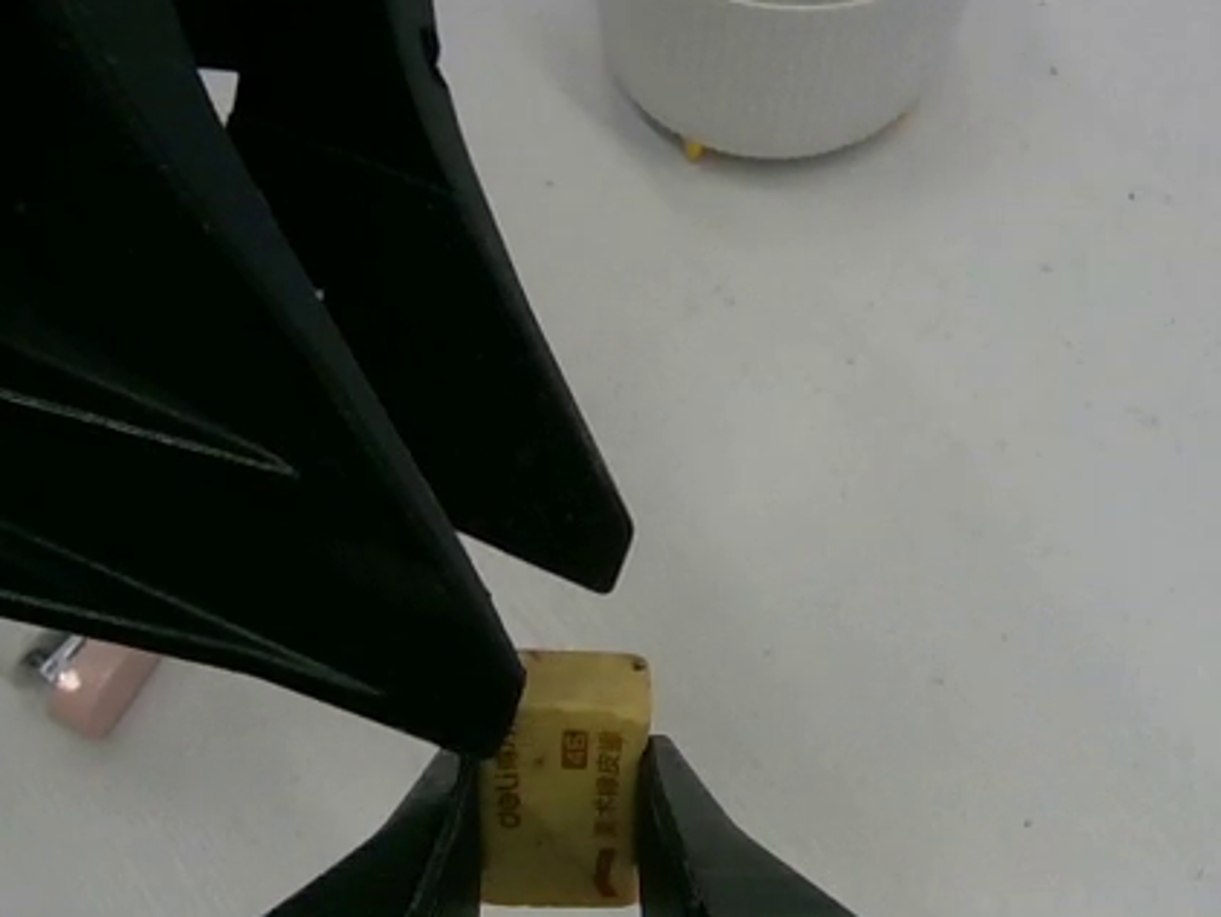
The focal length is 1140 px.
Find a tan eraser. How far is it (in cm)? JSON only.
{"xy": [559, 785], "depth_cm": 13.5}
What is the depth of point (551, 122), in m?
0.485
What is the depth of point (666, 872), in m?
0.097
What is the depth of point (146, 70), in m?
0.100
